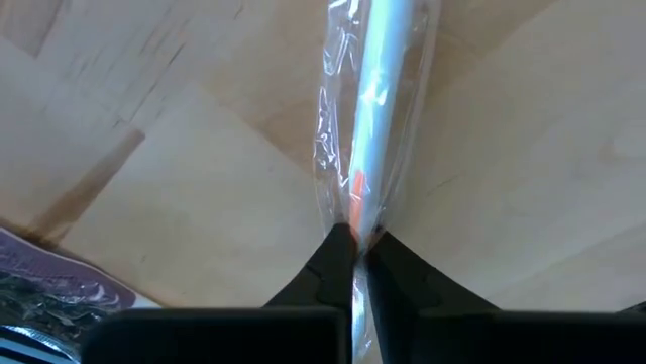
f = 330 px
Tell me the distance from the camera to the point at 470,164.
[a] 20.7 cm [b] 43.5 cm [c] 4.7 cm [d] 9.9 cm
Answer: d
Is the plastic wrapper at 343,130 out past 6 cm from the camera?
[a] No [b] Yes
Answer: b
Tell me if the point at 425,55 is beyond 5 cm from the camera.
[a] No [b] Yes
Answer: b
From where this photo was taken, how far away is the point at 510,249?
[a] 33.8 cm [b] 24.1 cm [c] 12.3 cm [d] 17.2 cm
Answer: c
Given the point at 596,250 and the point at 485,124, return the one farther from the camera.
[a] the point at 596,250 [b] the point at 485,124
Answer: a
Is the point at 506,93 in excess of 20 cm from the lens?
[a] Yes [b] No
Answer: b
